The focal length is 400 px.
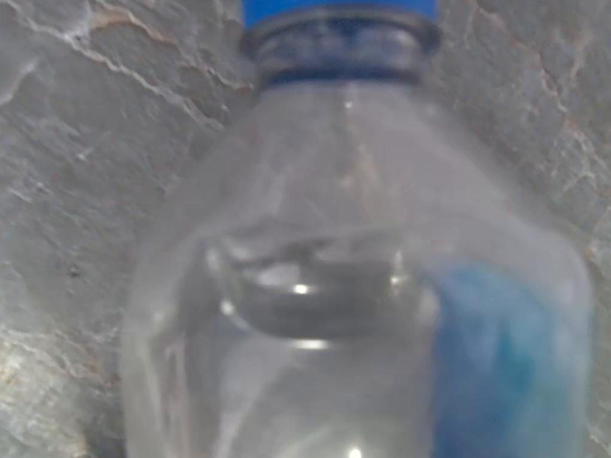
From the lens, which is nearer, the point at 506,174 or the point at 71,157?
the point at 71,157

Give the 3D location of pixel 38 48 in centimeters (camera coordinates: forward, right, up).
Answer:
(8.9, -5.6, 3.5)

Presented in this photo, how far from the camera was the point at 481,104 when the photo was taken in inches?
4.33

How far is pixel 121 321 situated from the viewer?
3.77 inches

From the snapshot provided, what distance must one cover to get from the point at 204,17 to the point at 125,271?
57 millimetres

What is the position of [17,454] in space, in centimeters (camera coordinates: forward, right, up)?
(9.3, -7.0, -5.1)

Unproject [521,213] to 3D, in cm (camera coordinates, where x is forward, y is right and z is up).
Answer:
(11.4, 6.0, 0.4)

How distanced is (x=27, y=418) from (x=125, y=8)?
0.09m

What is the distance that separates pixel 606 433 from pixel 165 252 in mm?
147

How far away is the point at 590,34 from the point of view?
115 millimetres

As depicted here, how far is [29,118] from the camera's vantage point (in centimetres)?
9.0

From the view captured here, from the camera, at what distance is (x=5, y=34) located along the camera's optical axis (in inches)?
3.45

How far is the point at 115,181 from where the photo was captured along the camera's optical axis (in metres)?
0.09

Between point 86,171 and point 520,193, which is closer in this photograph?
point 86,171

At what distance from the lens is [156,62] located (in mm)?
94

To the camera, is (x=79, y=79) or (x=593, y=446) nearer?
(x=79, y=79)

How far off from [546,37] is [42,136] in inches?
4.96

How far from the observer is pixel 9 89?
8.8cm

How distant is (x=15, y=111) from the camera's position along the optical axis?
8.9cm

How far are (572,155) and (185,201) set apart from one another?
0.348ft

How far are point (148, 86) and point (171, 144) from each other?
0.01 metres
